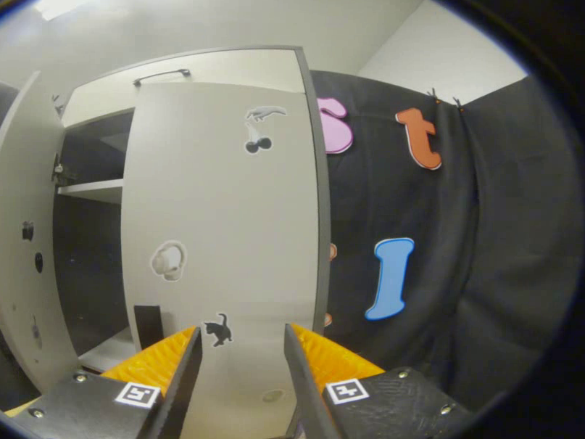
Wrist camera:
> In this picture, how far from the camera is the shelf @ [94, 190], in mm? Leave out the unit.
318
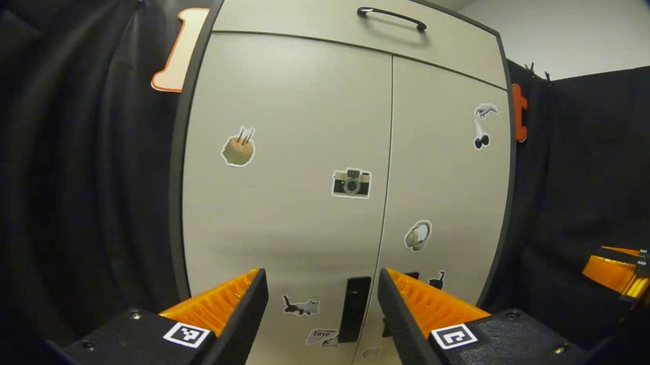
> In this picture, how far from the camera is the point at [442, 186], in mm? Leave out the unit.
331
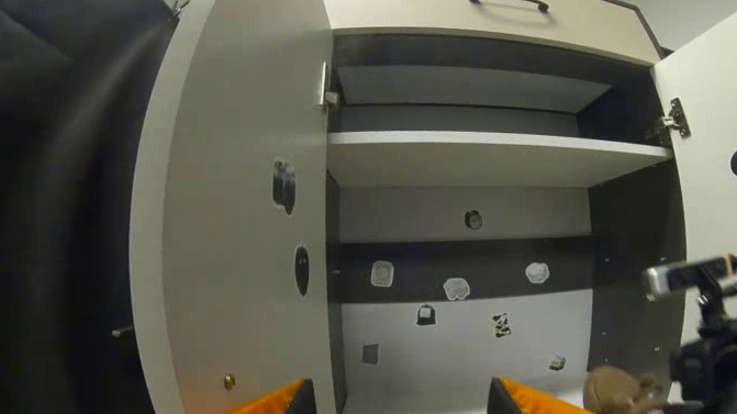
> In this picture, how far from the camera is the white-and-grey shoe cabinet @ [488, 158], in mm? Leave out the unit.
435
